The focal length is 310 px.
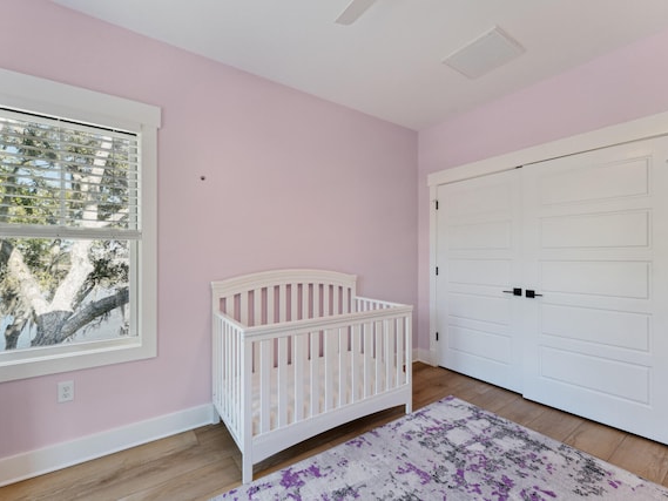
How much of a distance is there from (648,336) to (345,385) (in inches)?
78.6

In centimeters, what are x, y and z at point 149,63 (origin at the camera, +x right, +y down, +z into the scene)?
(-119, -121, 202)

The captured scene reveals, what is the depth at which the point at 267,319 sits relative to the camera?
2.40 metres

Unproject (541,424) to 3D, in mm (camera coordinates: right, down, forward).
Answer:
(1483, 1239, 2216)

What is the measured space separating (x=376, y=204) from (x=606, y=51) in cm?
200

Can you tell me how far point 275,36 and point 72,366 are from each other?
2.34 meters

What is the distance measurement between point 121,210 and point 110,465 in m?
1.49

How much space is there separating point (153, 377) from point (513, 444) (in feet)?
7.62

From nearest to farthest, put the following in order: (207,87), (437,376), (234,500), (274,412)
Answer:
(234,500) → (274,412) → (207,87) → (437,376)

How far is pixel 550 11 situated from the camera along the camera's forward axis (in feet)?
5.87

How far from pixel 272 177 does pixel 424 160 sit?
183 cm

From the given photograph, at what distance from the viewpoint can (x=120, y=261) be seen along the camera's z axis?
80.0 inches

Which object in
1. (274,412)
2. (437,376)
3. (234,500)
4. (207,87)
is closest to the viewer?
(234,500)

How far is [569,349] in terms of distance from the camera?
93.0 inches

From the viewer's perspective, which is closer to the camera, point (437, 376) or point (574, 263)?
point (574, 263)

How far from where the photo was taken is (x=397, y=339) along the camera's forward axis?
7.50 ft

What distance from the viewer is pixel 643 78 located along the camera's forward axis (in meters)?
2.03

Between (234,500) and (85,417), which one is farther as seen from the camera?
(85,417)

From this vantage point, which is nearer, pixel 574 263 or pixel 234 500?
pixel 234 500

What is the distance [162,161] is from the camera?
206 cm

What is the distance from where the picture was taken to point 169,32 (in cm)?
197

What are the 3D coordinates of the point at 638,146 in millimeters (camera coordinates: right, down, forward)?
(2019, -694, 2059)

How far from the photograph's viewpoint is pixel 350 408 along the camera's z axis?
6.62ft
